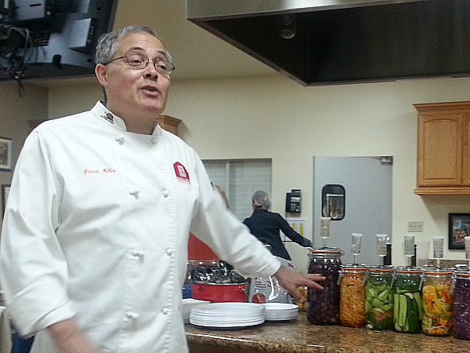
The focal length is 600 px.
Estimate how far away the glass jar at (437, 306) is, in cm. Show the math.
Opposite edges: (437, 269), (436, 336)
Physical span ≈ 21.4 cm
Apparent span = sqrt((437 - 436)^2 + (336 - 269)^2) = 67 px
Distance from the camera = focal length * physical span / apparent span = 600 * 21.4 / 67 = 191.6 cm
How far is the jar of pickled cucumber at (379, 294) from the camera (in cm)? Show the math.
Opposite edges: (380, 266), (378, 330)
Physical span ≈ 21.5 cm
Apparent span = sqrt((380 - 378)^2 + (330 - 266)^2) = 64 px
Distance from the camera = focal length * physical span / apparent span = 600 * 21.5 / 64 = 201.6 cm
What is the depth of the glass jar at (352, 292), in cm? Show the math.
Opposite edges: (354, 265), (353, 327)
Physical span ≈ 21.6 cm
Apparent span = sqrt((354 - 353)^2 + (327 - 265)^2) = 62 px
Distance from the camera = focal length * physical span / apparent span = 600 * 21.6 / 62 = 209.0 cm
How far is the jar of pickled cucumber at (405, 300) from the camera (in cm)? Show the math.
Opposite edges: (407, 267), (407, 333)
Physical span ≈ 21.7 cm
Apparent span = 333 - 267 = 66 px
Distance from the camera = focal length * physical span / apparent span = 600 * 21.7 / 66 = 197.3 cm
